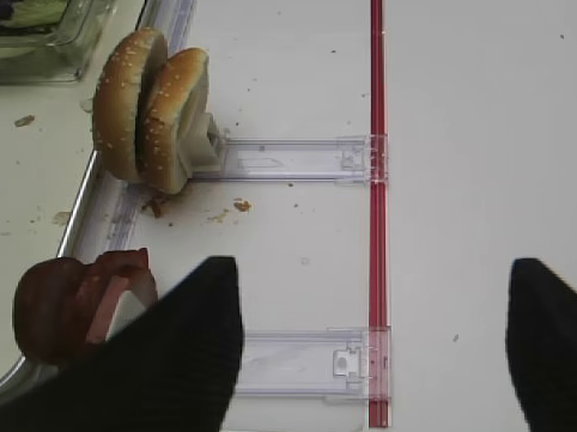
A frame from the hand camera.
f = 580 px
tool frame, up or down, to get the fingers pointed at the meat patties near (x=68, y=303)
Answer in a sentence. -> In the tool frame, pointing straight at the meat patties near (x=68, y=303) requires the gripper to move down.
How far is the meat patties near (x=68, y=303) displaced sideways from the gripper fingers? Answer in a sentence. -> The left/right gap between the gripper fingers and the meat patties near (x=68, y=303) measures 15.0 centimeters left.
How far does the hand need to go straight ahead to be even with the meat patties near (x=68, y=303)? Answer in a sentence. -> The forward distance from the fingertips along the gripper's pointing direction to the meat patties near (x=68, y=303) is 14.3 centimeters.
